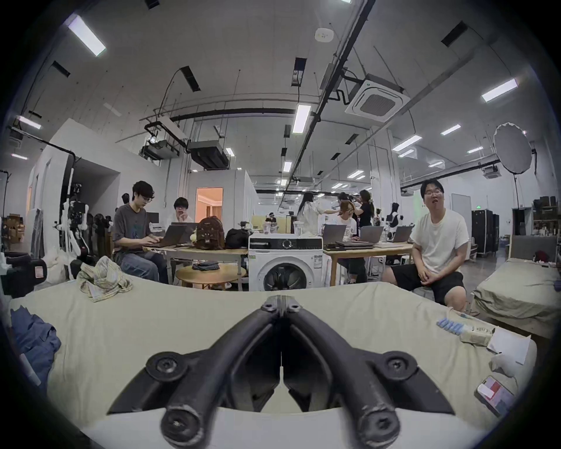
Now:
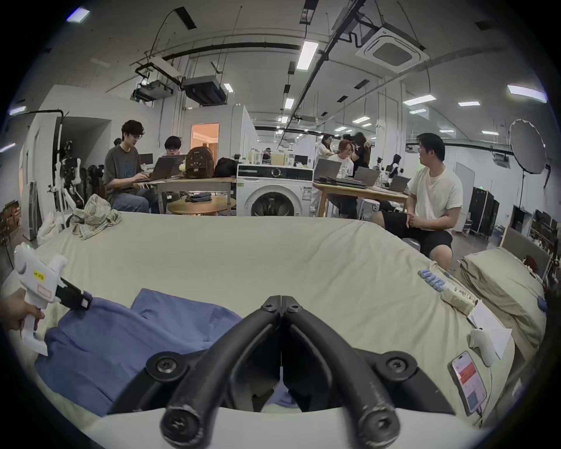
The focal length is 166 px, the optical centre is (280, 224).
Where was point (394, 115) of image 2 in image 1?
[386, 164]
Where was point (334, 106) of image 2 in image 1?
[329, 164]
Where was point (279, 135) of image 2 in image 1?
[279, 197]
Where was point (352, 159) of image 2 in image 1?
[354, 216]
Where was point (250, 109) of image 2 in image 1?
[251, 173]
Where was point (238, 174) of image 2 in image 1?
[250, 246]
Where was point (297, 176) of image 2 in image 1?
[307, 245]
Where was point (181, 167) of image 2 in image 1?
[192, 238]
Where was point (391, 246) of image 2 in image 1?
[408, 304]
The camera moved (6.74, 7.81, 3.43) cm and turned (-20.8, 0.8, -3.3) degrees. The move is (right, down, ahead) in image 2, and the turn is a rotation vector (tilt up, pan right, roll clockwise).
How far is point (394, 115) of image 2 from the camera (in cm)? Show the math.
Same point in image 1: (386, 164)
Lens distortion: too large to triangulate
Estimated depth ≈ 441.0 cm
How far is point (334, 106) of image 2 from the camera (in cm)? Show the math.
Same point in image 1: (329, 164)
Lens distortion: too large to triangulate
Estimated depth ≈ 670.4 cm
